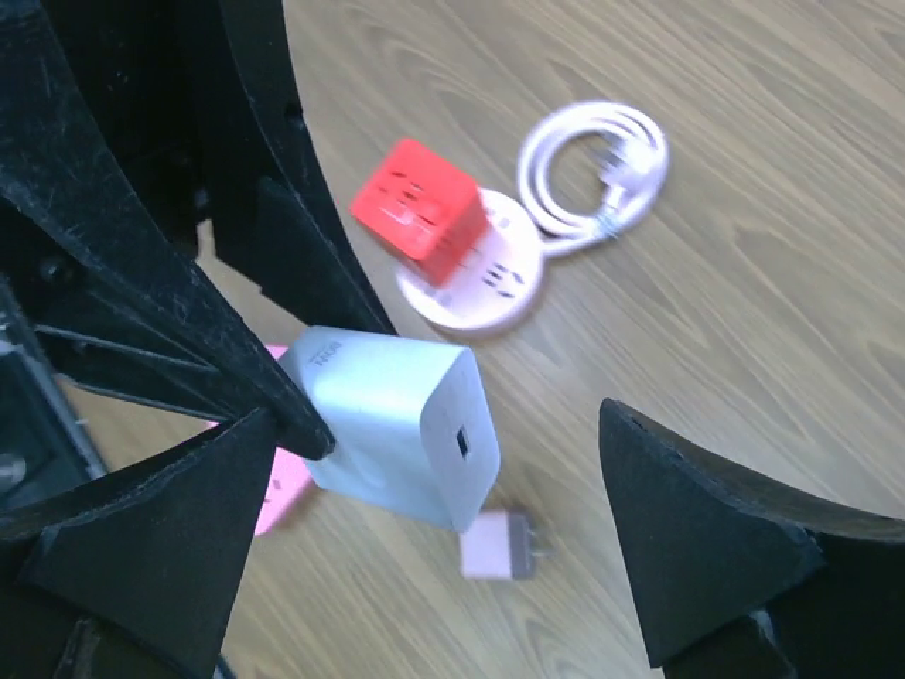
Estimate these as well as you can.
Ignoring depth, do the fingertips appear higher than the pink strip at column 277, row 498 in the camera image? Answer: Yes.
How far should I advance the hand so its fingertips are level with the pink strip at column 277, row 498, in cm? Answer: 7.9 cm.
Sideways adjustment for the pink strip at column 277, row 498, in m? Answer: 0.113 m to the left.
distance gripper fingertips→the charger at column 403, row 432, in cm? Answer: 1.0 cm.
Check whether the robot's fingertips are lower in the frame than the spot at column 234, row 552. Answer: No.
